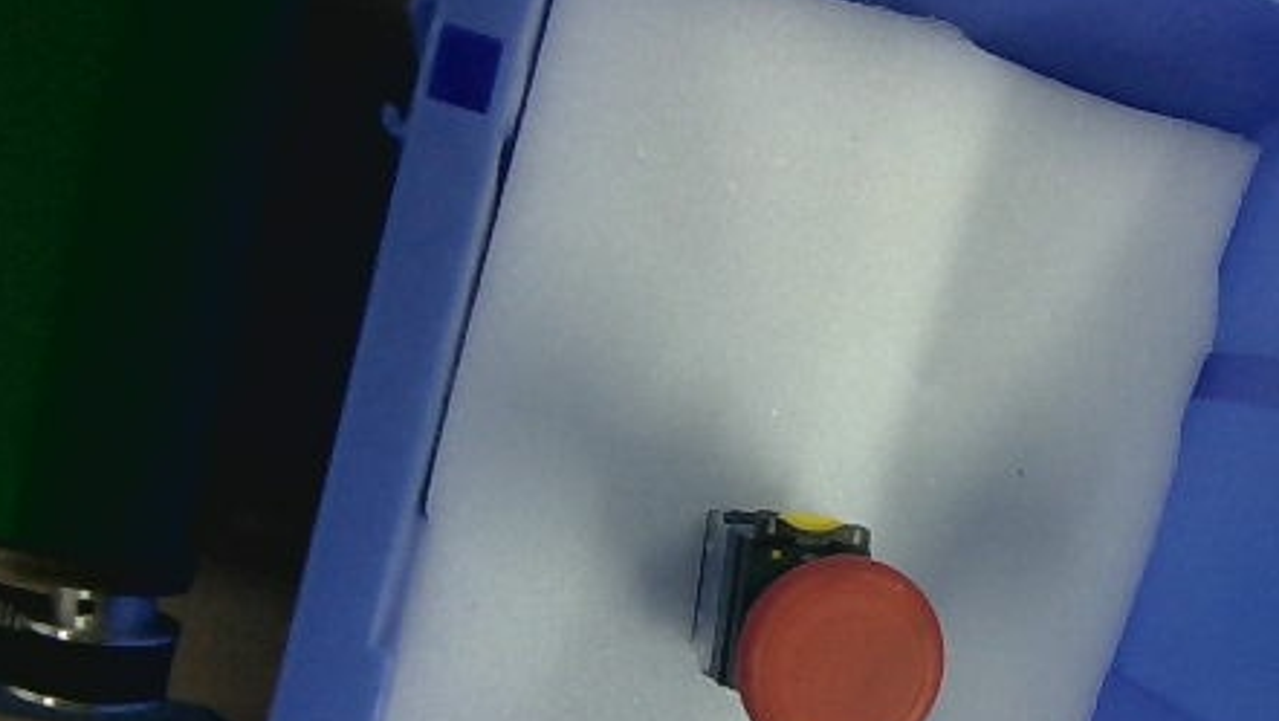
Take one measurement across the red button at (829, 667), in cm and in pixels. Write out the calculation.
Physical size ≈ 3.7 cm
Endpoints: (748, 708), (932, 616)
Size in pixels = √((932 - 748)² + (708 - 616)²) = 206 px
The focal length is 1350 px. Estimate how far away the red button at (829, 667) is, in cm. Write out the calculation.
Depth = focal length · physical size / size in pixels = 1350 · 3.7 / 206 = 24.2 cm
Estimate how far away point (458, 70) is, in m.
0.181
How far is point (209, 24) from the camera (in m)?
0.236
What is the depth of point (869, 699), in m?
0.241
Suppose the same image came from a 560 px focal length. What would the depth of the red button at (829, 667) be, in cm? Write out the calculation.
Depth = focal length · physical size / size in pixels = 560 · 3.7 / 206 = 10.1 cm
